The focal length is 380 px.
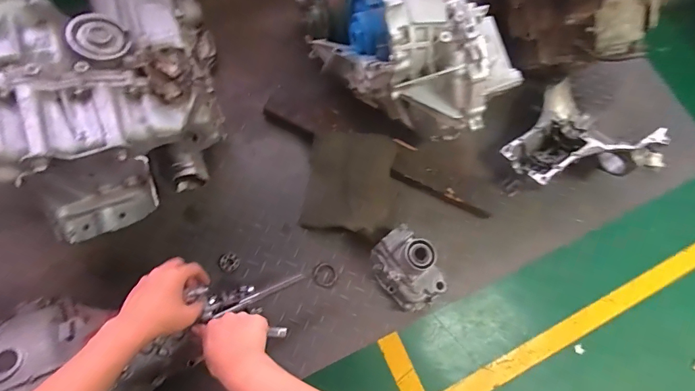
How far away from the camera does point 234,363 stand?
0.52 metres

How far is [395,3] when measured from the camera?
60.4 cm

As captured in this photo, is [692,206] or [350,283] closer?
[350,283]

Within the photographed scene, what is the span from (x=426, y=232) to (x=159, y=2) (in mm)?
746

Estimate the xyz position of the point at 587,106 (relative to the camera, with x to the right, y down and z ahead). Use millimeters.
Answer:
(713, -265, 1117)

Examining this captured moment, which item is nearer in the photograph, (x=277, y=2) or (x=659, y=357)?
(x=277, y=2)

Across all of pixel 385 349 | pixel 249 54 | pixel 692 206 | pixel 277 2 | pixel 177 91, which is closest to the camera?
pixel 177 91

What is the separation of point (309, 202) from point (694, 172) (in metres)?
1.07

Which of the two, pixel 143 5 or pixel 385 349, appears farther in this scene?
pixel 385 349

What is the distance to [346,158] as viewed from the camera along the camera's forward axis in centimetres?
89.3

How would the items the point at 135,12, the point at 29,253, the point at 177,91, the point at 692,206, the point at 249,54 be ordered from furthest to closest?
the point at 692,206 > the point at 249,54 > the point at 29,253 > the point at 135,12 > the point at 177,91

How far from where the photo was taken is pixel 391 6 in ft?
1.98

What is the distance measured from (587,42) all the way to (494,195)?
0.41 m

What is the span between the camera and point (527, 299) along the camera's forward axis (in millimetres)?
1556

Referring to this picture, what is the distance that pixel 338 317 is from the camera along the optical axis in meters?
0.82

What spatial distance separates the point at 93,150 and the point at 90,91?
101 millimetres

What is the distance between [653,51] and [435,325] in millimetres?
1978

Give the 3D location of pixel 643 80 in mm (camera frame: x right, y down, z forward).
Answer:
(816, -316, 1034)

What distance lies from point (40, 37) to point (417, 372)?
1.47 meters

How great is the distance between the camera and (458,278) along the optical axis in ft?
2.86

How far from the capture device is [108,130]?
567mm

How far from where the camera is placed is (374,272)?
2.784 ft

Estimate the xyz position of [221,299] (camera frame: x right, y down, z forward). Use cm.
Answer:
(-22.8, 18.7, 67.9)
